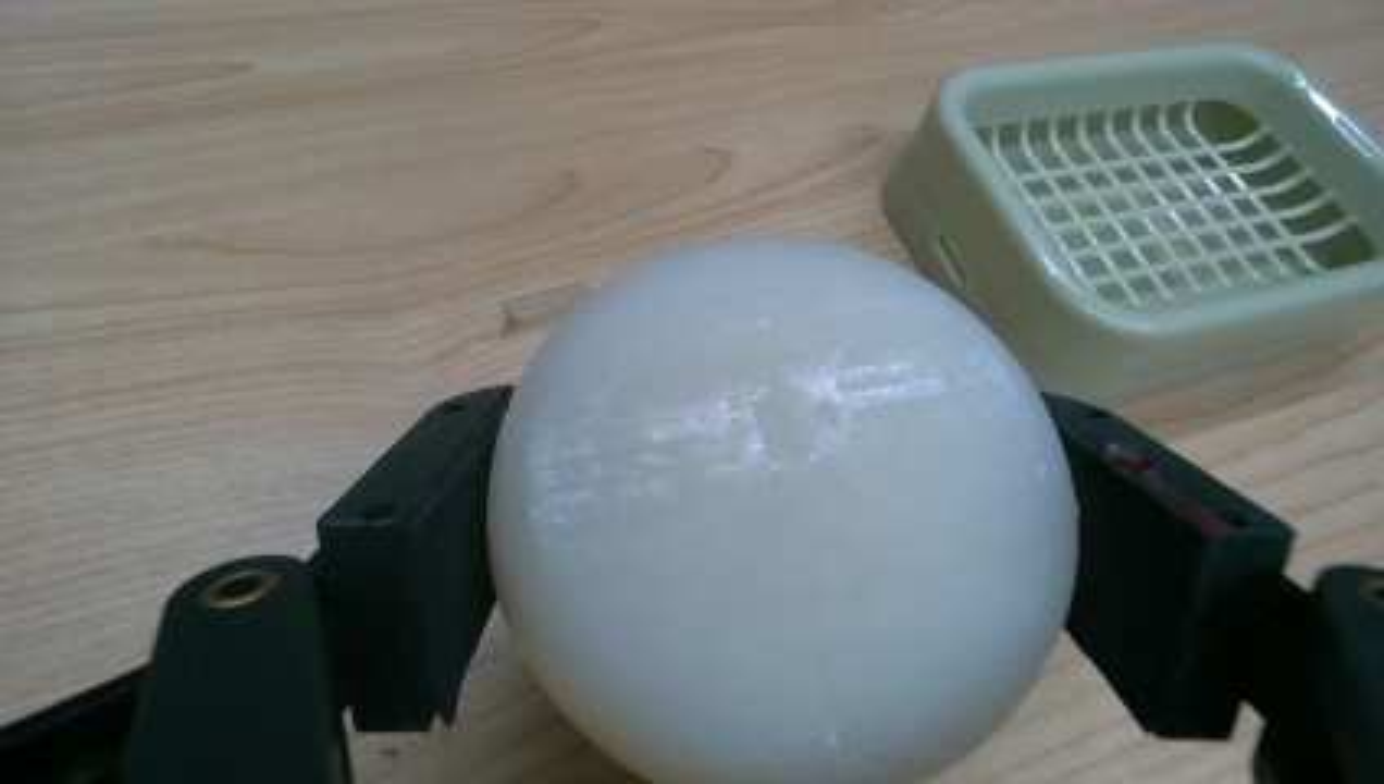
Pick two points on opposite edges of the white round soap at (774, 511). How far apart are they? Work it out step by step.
Real size: about 6.3 cm
Edge pixels: (491, 511), (1075, 511)
Apparent size = 1075 - 491 = 584 px
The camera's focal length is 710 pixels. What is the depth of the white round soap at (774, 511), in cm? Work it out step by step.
Distance from the camera = focal length * real size / apparent size = 710 * 6.3 / 584 = 7.7 cm
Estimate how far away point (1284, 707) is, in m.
0.06
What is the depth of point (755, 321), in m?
0.08
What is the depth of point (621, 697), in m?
0.07
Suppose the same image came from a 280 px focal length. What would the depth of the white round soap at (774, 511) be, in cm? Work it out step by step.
Distance from the camera = focal length * real size / apparent size = 280 * 6.3 / 584 = 3.0 cm
